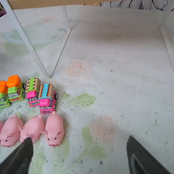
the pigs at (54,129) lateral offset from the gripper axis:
Left: 3.9 centimeters
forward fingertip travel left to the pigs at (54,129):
6.8 centimeters
